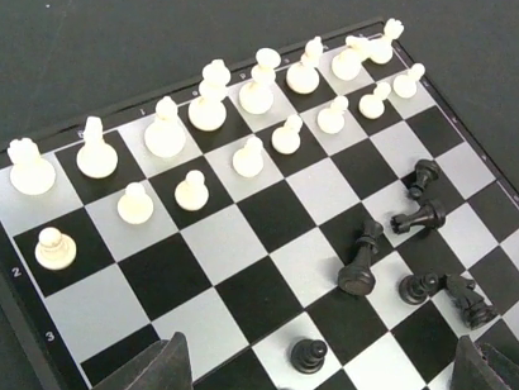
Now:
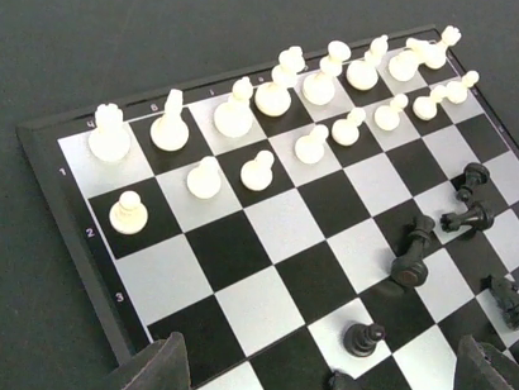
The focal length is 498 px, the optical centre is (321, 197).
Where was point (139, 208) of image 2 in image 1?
[64, 242]
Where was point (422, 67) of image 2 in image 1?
[367, 63]
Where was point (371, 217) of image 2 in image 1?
[317, 226]
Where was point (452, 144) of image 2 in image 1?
[402, 141]
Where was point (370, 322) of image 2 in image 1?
[317, 336]
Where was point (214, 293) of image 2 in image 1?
[151, 322]
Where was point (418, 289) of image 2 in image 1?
[369, 297]
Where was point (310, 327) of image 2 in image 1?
[255, 347]
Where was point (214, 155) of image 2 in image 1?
[147, 177]
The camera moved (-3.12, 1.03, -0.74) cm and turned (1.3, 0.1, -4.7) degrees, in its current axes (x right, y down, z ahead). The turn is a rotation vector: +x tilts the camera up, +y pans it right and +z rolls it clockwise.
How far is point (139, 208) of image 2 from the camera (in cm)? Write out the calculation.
Match in image 1: (64, 242)
Lens distortion: small
Without the rotation = (64, 242) rotated by (-1.3, -0.1, 4.7) degrees = (59, 232)
Shift in x = 59 - 139 = -80 px
Pixels from centre = 59 - 321 = -262 px
Depth = (focal length · move right - pixels from centre · move ahead) / shift = (498 · (-3.12) - (-262) · (-0.74)) / (-80) = (-1553.76 - 193.88) / (-80) = -1747.64 / (-80) = 21.8 cm
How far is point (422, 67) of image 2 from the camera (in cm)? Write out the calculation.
Match in image 1: (367, 63)
Lens distortion: small
Without the rotation = (367, 63) rotated by (-1.3, -0.1, 4.7) degrees = (376, 79)
Shift in x = 376 - 422 = -46 px
Pixels from centre = 376 - 321 = 55 px
Depth = (focal length · move right - pixels from centre · move ahead) / shift = (498 · (-3.12) - 55 · (-0.74)) / (-46) = (-1553.76 - (-40.7)) / (-46) = -1513.06 / (-46) = 32.9 cm
